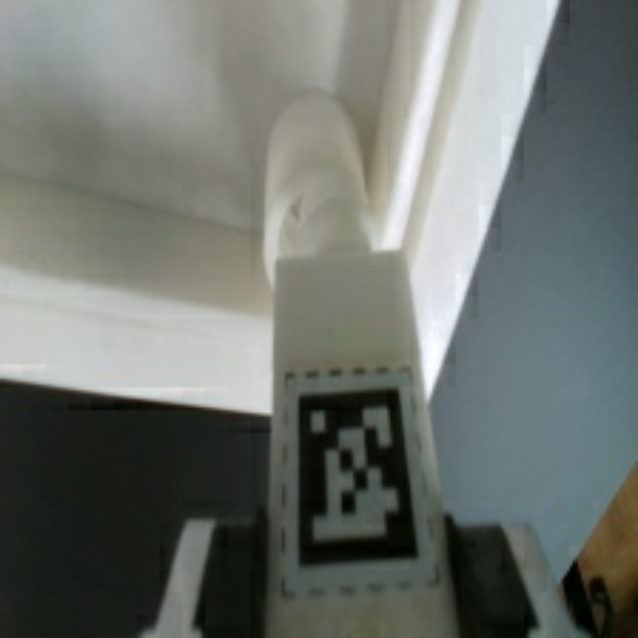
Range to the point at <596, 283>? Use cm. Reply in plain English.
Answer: In this image, the depth of the point at <596, 283> is roughly 19.7 centimetres.
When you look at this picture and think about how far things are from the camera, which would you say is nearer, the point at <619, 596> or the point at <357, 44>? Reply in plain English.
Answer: Of the point at <357, 44> and the point at <619, 596>, the one nearer the lens is the point at <357, 44>.
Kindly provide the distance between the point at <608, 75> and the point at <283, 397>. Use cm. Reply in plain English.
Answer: As the crow flies, the point at <608, 75> to the point at <283, 397> is 14.4 centimetres.
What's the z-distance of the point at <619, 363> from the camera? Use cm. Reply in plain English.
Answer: The distance from the camera to the point at <619, 363> is 21.9 centimetres.
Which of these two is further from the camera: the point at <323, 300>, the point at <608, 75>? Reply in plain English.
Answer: Given the point at <323, 300> and the point at <608, 75>, the farther one from the lens is the point at <608, 75>.
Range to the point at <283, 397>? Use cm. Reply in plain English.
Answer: The camera sees the point at <283, 397> at a depth of 8.1 centimetres.
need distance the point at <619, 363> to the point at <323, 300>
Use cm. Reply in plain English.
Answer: A string stretched from the point at <619, 363> to the point at <323, 300> would measure 19.5 centimetres.
